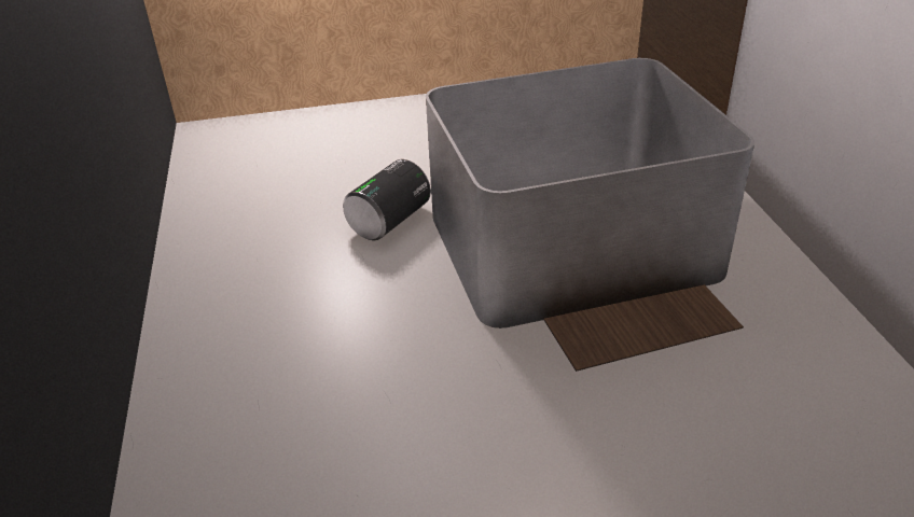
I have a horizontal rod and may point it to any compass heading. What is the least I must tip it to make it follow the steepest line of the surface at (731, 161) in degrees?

90°

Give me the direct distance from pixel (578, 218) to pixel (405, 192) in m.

0.29 m

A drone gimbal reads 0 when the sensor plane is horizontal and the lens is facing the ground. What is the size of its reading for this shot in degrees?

53°

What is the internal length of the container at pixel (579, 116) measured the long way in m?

0.32 m

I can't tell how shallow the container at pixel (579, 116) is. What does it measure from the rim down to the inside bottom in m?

0.18 m

